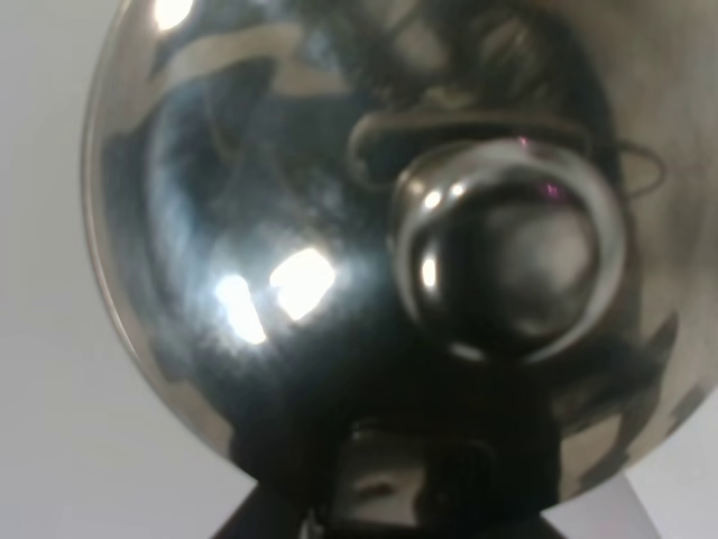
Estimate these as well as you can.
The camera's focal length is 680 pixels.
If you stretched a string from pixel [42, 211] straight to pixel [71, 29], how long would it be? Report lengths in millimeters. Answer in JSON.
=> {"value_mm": 75}
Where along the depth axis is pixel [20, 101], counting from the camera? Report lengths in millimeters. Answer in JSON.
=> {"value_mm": 274}
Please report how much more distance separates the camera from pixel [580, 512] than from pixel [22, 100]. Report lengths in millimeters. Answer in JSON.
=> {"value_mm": 139}
